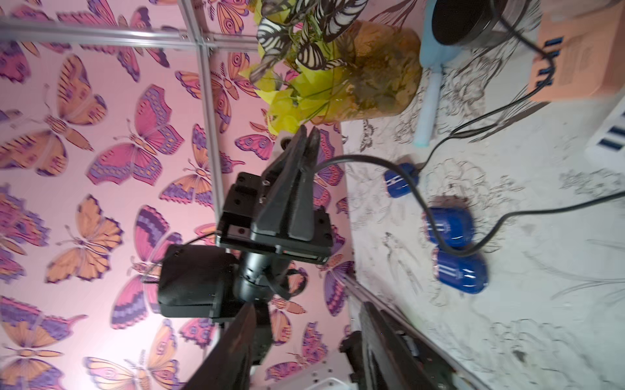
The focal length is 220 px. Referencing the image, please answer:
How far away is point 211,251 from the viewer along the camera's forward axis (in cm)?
23.8

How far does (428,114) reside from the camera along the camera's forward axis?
1.116 ft

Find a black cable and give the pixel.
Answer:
(355, 158)

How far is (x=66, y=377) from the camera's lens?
590mm

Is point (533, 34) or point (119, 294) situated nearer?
point (533, 34)

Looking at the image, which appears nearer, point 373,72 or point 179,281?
point 179,281

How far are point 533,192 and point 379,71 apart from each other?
252 millimetres

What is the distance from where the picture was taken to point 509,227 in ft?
0.888

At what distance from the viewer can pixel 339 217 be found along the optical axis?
2.549 feet

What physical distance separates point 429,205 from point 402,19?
0.316m

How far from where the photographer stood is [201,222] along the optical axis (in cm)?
67.0

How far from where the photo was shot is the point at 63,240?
23.06 inches

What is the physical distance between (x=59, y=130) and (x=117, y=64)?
0.727 ft

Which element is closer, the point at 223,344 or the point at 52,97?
the point at 223,344

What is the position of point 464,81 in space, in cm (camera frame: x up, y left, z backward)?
(14.2, -21.8, -30.3)

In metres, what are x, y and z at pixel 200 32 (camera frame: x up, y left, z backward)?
(0.408, 0.293, -0.604)

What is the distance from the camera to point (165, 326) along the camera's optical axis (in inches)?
25.57

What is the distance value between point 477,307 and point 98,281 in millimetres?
877
